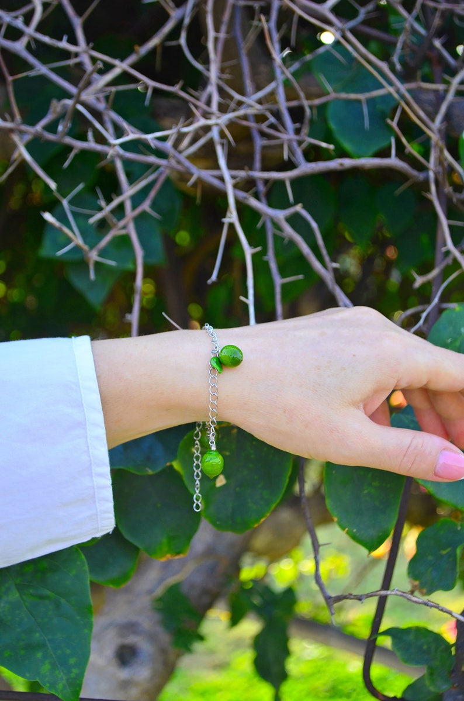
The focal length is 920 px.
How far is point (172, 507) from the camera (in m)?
0.657
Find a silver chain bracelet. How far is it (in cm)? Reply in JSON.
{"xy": [211, 453], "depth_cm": 57.8}
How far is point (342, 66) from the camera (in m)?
0.730
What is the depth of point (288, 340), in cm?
58.2
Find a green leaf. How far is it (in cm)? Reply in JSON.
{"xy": [242, 479], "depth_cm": 63.4}
